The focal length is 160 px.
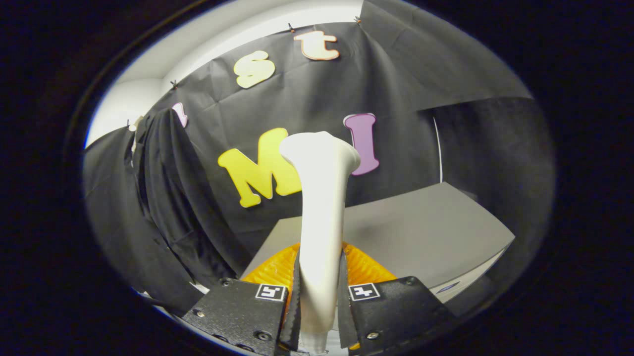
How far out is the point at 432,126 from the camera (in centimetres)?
50.2

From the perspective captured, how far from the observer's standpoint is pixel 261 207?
27.20 inches

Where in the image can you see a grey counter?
(426,232)

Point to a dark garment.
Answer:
[168, 198]

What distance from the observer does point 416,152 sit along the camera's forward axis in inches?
22.97

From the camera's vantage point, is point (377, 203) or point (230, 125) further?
point (230, 125)

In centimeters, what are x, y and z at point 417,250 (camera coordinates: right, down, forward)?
(16.3, 13.8, 20.9)

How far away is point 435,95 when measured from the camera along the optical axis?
1.060 ft

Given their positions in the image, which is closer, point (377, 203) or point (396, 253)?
point (396, 253)

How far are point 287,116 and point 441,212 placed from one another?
0.630 meters

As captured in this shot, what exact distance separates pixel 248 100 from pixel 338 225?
2.330 feet

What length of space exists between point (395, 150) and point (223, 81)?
92.6 centimetres

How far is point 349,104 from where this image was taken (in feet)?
1.823

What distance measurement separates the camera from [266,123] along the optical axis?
1.935 feet

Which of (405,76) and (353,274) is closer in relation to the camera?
(353,274)

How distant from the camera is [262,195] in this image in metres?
0.676

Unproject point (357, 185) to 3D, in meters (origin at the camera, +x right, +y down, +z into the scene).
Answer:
(0.153, 0.027, 0.674)

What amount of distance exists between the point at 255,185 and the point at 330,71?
0.652m

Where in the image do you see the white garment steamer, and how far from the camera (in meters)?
[321, 207], 0.123 meters

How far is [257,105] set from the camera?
57.0cm
